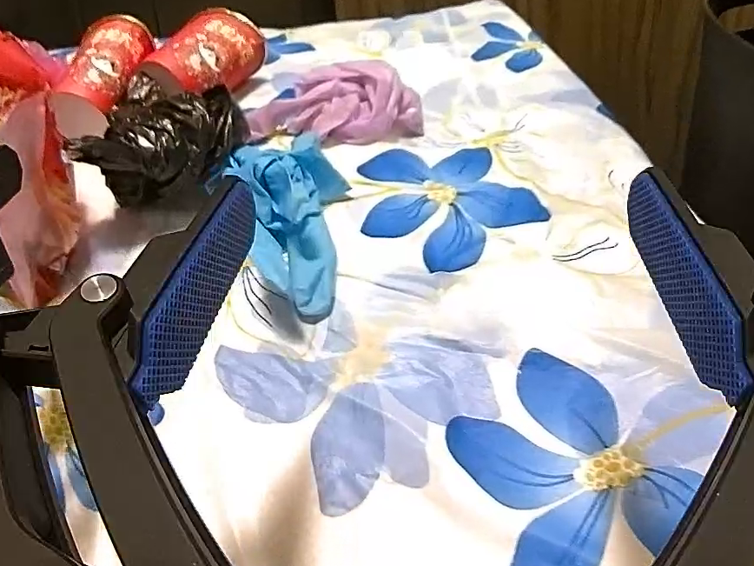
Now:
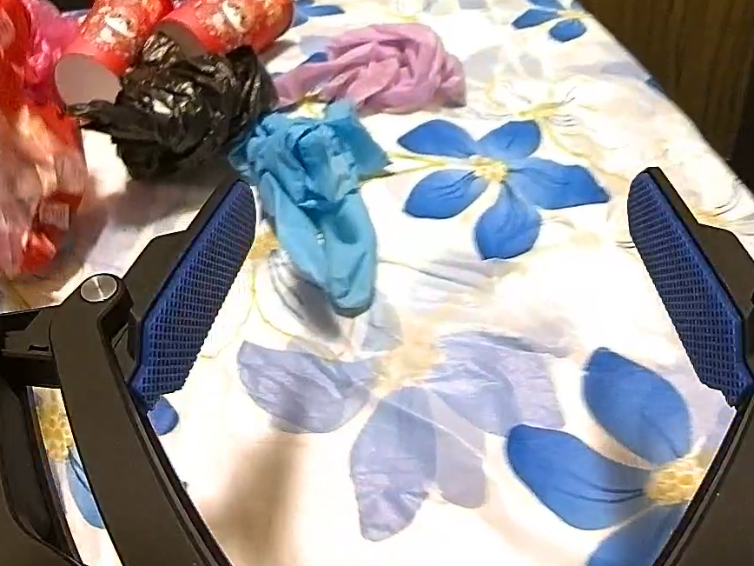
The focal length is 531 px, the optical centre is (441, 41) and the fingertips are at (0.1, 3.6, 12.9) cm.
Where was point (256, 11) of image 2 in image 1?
[230, 52]
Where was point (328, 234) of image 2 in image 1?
[293, 252]
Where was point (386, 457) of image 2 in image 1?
[343, 443]
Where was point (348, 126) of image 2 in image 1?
[310, 156]
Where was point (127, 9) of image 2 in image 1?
[111, 51]
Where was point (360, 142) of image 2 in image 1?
[322, 170]
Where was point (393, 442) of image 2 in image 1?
[349, 430]
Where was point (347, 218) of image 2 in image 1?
[310, 238]
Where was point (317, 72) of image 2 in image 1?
[286, 108]
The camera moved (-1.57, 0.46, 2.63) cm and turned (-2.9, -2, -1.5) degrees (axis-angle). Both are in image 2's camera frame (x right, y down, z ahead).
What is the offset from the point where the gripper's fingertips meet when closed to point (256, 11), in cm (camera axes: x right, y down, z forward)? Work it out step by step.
Match in image 1: (230, 52)
Lens distortion: small
Without the rotation = (230, 52) rotated by (2.9, 2, 1.5) degrees = (251, 20)
Disparity in y = 20 - 11 = 9 px, too small to triangulate
Depth ≈ 32.3 cm
Right of the camera ≈ -11.8 cm
Down from the camera ≈ -1.9 cm
Offset = (right, down, depth) - fingertips = (-11.8, -1.9, 32.3) - (0.1, 3.6, 12.9) = (-11.9, -5.5, 19.4) cm
If I closed now, would that point be between the fingertips? no
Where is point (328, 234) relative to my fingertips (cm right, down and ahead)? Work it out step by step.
Match in image 1: (293, 252)
Lens distortion: too large to triangulate
Depth ≈ 18.4 cm
Right of the camera ≈ -4.2 cm
Down from the camera ≈ 7.2 cm
Offset = (right, down, depth) - fingertips = (-4.2, 7.2, 18.4) - (0.1, 3.6, 12.9) = (-4.3, 3.6, 5.5) cm
If I closed now, would that point be between the fingertips? no
